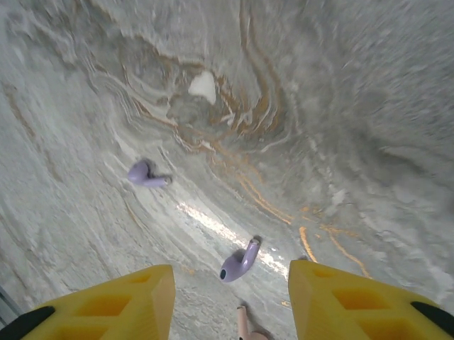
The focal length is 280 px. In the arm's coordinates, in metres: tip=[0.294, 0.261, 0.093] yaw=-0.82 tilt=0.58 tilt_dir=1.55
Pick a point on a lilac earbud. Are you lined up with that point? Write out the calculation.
Lilac earbud: at (239, 267)
Going straight down, the gripper lands at: (286, 223)
Error right in the picture ≈ -0.029 m
Error up in the picture ≈ -0.029 m
Picture right, in the arm's axes = (cos(yaw), sin(yaw)) = (cos(-0.82), sin(-0.82)) = (0.682, -0.731)
Picture up, in the arm's axes = (-sin(yaw), cos(yaw)) = (0.731, 0.682)
Move = error right * picture right + error up * picture up = -0.029 * (0.682, -0.731) + (-0.029) * (0.731, 0.682) = (-0.041, 0.001) m
Target = tip + move = (0.294, 0.261) + (-0.041, 0.001) = (0.253, 0.262) m
Distance to move = sqrt((-0.041)^2 + 0.001^2) = 0.041 m
Lined up (within 0.02 m)? 0.041 >= 0.02, so no
